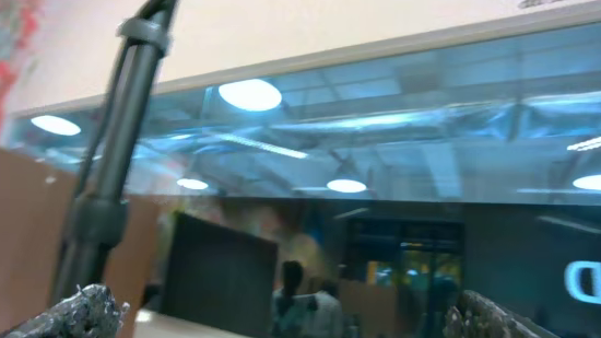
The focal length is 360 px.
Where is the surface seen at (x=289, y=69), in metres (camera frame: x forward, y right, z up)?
(1.185, -0.039, 0.330)

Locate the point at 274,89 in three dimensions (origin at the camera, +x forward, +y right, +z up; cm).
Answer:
(129.1, -9.4, 28.9)

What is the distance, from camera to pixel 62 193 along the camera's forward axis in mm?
968

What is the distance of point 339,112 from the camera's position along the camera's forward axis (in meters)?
1.373

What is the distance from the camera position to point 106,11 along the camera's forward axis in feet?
6.568

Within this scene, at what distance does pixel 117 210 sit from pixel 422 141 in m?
1.225

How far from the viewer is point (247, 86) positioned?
4.268 feet

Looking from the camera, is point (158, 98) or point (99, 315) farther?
point (158, 98)

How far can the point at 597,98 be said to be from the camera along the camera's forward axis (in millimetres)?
1119

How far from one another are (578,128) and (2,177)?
1.613 metres

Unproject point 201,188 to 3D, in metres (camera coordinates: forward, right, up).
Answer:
(1.596, -0.450, -0.090)

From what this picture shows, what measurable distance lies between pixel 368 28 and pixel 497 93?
0.478 m

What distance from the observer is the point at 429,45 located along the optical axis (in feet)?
3.306

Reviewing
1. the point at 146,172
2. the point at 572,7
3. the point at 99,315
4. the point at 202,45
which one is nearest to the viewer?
the point at 99,315

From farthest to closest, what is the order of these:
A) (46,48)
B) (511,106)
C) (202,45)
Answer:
(46,48)
(202,45)
(511,106)

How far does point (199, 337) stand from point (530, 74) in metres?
1.265

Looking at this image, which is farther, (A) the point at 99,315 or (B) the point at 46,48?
(B) the point at 46,48

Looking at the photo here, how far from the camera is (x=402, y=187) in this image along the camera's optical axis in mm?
1256

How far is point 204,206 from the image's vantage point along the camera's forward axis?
154.9cm

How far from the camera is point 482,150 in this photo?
1.201 meters

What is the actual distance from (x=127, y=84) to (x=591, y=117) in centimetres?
134.1

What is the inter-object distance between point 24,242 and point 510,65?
4.646 ft

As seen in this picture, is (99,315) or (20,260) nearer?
(99,315)
